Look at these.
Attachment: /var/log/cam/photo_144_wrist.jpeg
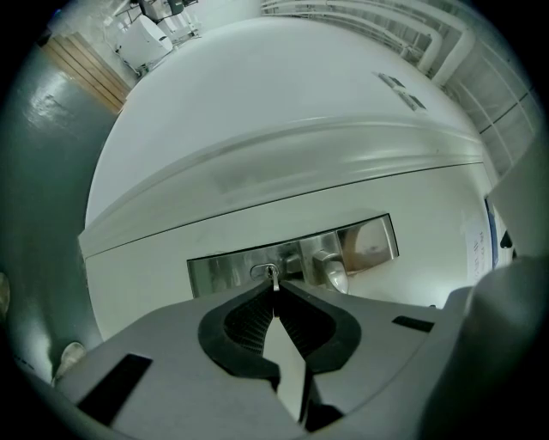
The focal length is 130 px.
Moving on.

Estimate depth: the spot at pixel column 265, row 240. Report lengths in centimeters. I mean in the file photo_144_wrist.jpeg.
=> 17.4 centimeters
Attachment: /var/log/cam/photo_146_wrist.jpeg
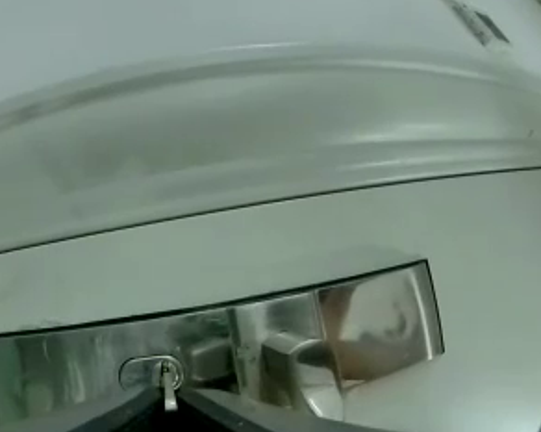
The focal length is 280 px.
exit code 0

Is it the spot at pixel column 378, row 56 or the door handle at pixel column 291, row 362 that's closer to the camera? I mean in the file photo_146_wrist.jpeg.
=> the door handle at pixel column 291, row 362
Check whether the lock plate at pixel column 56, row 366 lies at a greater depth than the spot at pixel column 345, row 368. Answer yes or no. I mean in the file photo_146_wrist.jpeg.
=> no
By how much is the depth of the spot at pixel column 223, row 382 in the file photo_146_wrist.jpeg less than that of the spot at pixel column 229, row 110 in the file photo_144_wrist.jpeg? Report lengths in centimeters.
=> 6.8 centimeters
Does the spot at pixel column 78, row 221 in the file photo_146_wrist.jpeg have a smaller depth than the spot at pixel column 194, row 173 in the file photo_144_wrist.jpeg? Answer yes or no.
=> yes
